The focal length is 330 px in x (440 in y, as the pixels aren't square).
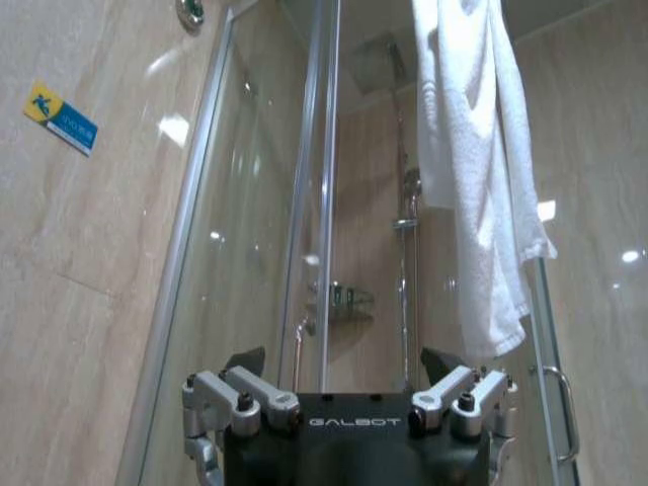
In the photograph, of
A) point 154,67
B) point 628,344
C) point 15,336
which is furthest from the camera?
point 628,344

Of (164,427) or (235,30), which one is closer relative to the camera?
(164,427)

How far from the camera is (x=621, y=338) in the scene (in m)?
1.038

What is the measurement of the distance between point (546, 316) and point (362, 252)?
2.985 ft

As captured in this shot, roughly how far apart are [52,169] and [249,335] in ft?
1.569

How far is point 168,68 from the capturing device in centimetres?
94.9

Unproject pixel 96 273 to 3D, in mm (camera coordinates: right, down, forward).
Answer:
(-512, 46, 723)

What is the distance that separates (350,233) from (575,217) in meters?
0.933

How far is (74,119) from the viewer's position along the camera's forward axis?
722 mm

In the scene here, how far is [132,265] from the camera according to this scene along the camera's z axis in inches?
31.17

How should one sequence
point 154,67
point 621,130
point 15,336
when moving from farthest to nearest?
1. point 621,130
2. point 154,67
3. point 15,336

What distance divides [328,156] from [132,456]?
2.151 feet

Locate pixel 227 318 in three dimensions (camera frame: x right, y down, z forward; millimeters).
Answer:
(-225, 119, 728)

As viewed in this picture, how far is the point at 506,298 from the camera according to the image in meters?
0.587

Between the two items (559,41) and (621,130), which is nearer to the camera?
(621,130)

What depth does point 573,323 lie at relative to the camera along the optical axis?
110.8 centimetres

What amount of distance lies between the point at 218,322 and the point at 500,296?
573 mm

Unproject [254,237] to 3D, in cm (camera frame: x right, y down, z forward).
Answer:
(-17.3, -1.6, 76.7)

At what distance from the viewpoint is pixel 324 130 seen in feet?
2.563

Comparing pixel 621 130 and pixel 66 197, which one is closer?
pixel 66 197

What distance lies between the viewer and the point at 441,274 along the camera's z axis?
140.9 centimetres

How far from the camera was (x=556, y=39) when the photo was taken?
1451 millimetres

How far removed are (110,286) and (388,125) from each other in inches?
56.61
